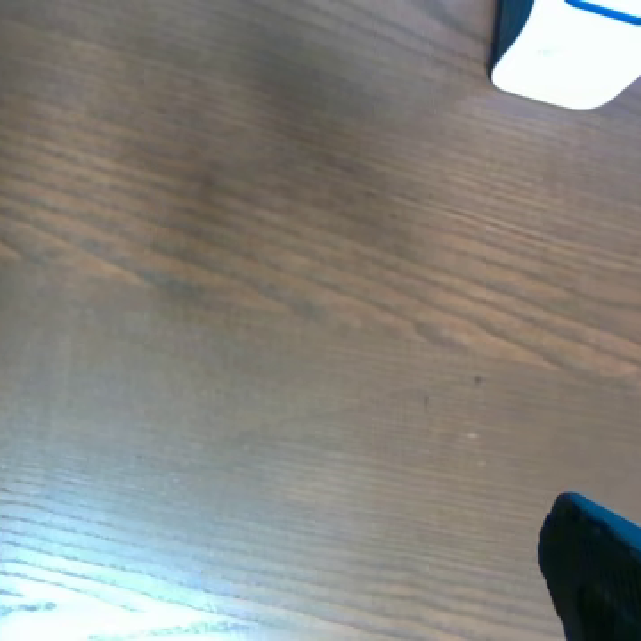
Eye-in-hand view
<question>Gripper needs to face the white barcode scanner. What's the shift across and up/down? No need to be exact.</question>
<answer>Right 0.19 m / up 0.07 m</answer>
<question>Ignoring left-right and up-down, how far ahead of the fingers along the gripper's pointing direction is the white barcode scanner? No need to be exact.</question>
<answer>0.33 m</answer>
